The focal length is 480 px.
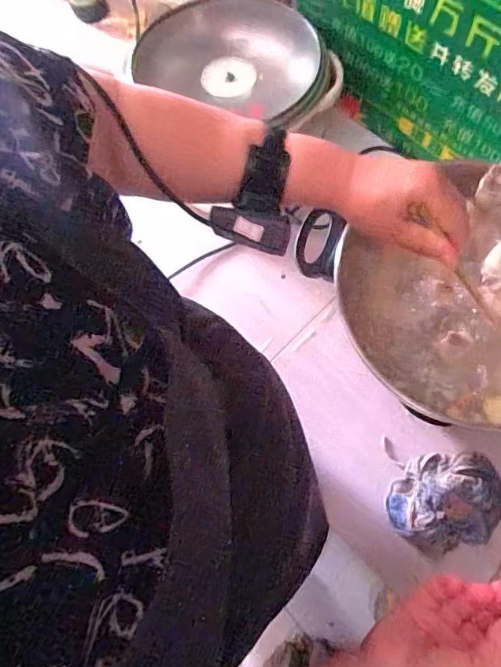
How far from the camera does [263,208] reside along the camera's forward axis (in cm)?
40.9

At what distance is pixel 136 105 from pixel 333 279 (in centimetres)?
27.8

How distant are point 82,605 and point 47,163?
0.683 feet

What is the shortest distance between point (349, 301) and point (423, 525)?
0.28 meters

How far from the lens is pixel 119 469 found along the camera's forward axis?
0.798ft

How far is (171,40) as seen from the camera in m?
0.78

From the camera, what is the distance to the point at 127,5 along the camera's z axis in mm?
1015

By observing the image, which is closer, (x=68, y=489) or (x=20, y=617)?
(x=20, y=617)

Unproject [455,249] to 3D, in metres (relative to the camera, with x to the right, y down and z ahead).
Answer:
(0.178, -0.073, 0.389)

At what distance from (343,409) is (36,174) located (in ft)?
1.67

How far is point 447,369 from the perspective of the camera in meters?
0.51

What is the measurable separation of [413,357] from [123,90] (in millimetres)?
387

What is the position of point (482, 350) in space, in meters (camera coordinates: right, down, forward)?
(0.260, 0.018, 0.508)

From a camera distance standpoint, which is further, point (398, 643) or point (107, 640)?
point (398, 643)

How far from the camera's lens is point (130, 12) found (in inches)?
39.46

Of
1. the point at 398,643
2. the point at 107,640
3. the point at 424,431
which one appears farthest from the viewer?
the point at 424,431

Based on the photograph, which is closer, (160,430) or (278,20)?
(160,430)

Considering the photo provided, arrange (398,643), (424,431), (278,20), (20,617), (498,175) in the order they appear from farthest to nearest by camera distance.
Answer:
(278,20) → (424,431) → (498,175) → (398,643) → (20,617)

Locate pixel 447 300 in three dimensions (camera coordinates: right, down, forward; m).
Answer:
(0.228, -0.039, 0.524)

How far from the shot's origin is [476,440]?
2.011 feet

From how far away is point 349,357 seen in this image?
0.68m

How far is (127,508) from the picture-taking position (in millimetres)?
238

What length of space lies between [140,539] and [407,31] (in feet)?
2.19
